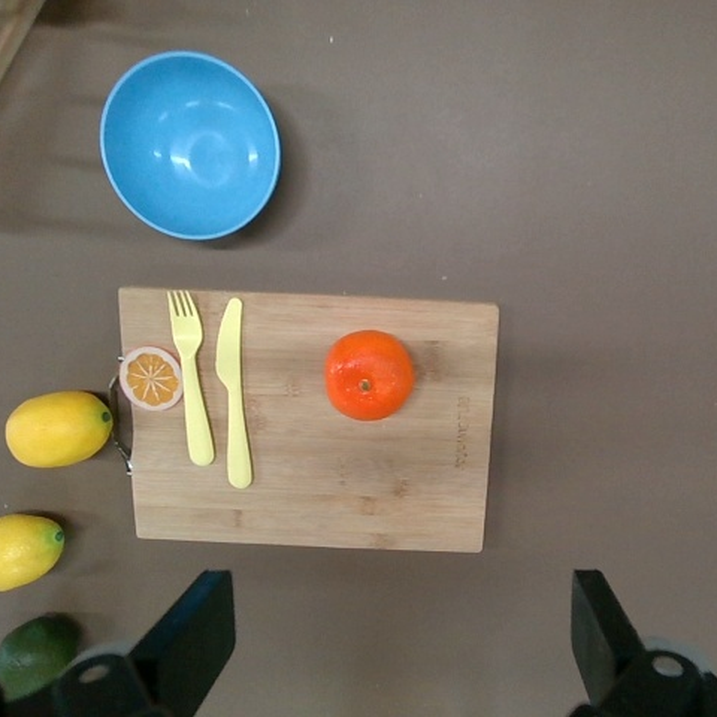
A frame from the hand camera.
teleop here, will the orange at (368, 369) fit between the pads at 37 mm open? (yes/no) No.
Can you tell me which is farther away, the cutting board at (398, 481) or the orange at (368, 369)? The cutting board.
Tell me the width of the cutting board at (398, 481) in the real world. Give it in millimetres. 324 mm.
